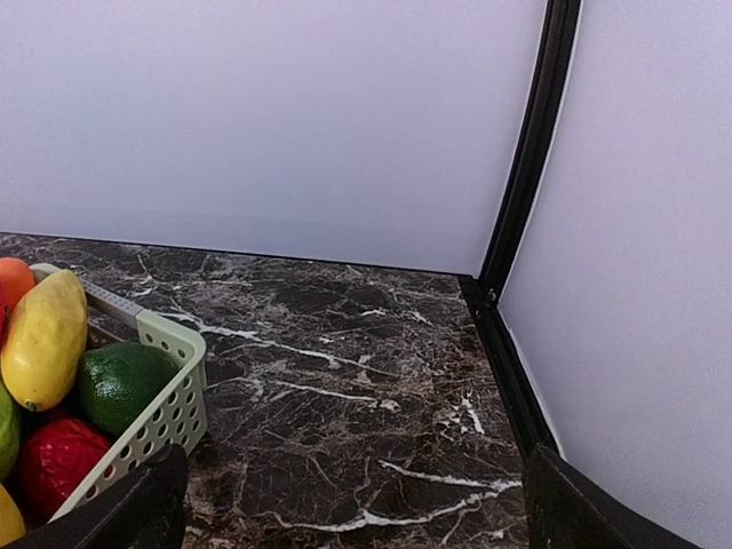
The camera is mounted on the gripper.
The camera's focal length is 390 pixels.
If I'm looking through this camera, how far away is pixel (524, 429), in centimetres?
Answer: around 30.3 centimetres
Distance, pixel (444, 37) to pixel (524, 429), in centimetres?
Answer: around 41.2 centimetres
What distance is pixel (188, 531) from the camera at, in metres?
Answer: around 0.194 metres
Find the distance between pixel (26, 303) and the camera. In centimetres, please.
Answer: around 17.3 centimetres
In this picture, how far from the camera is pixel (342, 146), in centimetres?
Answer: around 44.7 centimetres
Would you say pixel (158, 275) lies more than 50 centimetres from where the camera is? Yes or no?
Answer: no
